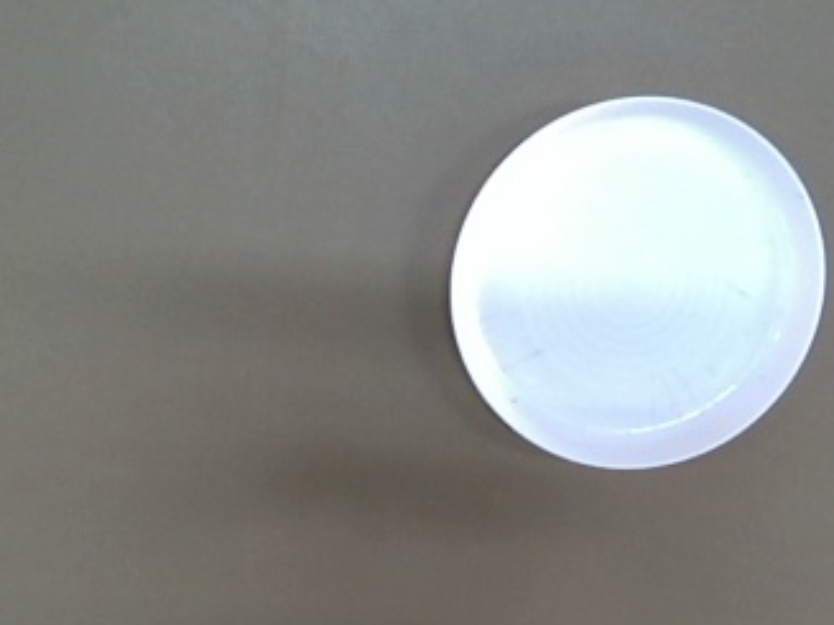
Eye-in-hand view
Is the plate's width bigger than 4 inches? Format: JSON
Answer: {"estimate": true}
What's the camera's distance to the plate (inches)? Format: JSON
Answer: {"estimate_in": 19.6}
